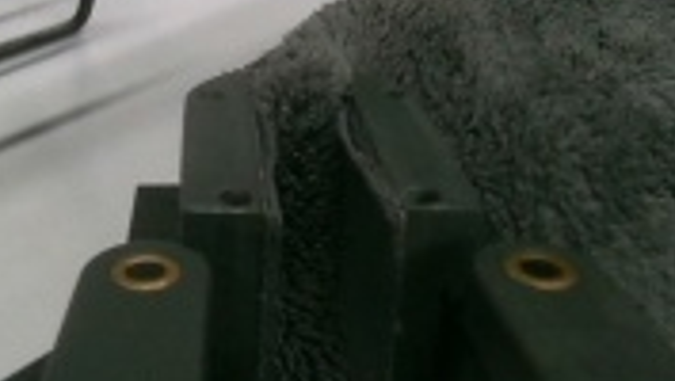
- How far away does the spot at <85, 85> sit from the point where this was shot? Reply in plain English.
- Along the camera's viewing axis, the spot at <85, 85> is 8.8 inches out.
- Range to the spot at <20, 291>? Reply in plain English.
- The camera sees the spot at <20, 291> at a depth of 7.2 inches.
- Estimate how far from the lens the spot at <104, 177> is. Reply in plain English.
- From where the picture was taken, the spot at <104, 177> is about 8.2 inches away.
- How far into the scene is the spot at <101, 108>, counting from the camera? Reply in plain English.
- Along the camera's viewing axis, the spot at <101, 108> is 8.7 inches out.
